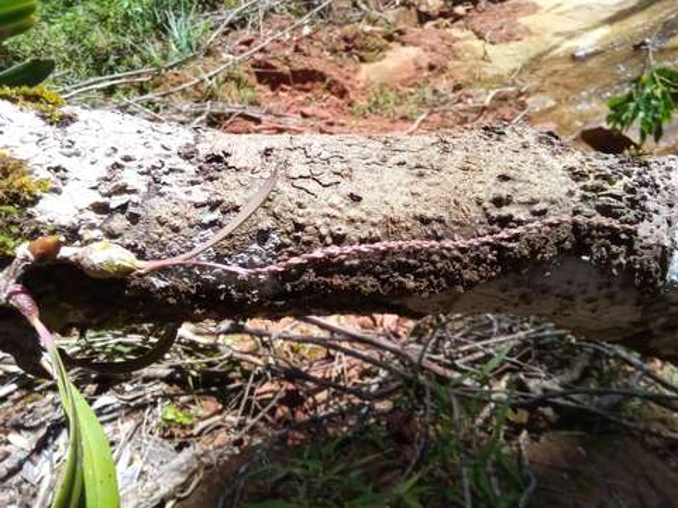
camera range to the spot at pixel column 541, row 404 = 667 millimetres
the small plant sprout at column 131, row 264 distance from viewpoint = 445 millimetres
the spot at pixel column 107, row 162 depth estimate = 461 millimetres
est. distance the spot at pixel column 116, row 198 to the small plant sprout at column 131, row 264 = 29 millimetres
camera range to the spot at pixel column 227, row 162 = 466 millimetres
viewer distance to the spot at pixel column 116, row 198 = 455 millimetres
